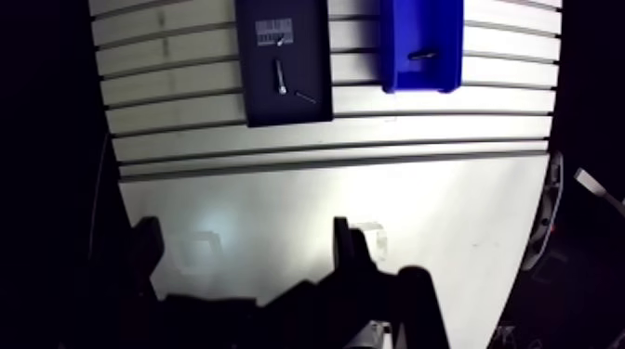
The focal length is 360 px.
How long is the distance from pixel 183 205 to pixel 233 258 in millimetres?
136

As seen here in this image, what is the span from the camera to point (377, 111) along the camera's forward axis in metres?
0.546

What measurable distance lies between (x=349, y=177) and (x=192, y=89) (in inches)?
11.09

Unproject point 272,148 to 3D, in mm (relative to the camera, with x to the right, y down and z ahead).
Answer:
(-58, -57, 560)

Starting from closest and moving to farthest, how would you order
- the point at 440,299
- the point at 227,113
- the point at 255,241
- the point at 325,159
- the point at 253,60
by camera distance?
the point at 253,60
the point at 227,113
the point at 325,159
the point at 255,241
the point at 440,299

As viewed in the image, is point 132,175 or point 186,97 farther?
point 132,175

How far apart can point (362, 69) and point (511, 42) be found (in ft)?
0.884

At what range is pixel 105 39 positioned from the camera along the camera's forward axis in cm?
45.5

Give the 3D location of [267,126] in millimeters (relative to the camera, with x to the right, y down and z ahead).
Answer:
(-60, -83, 508)

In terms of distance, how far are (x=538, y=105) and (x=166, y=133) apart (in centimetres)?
65.3

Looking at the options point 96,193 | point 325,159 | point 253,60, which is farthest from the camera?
point 96,193

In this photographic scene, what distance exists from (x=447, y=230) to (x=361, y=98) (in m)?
0.301

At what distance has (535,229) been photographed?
25.90 inches

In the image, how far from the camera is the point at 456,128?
558mm

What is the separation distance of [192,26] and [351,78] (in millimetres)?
248

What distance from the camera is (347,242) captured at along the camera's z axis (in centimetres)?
14.2

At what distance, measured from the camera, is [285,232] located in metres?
0.614

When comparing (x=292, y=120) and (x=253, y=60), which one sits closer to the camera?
(x=253, y=60)

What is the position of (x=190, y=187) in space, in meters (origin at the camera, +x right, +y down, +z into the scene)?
(-0.195, 0.006, 0.564)

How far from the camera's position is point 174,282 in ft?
2.134

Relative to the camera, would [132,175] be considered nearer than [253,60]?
No

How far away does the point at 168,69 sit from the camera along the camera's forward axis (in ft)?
1.604

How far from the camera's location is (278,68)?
1.604 ft
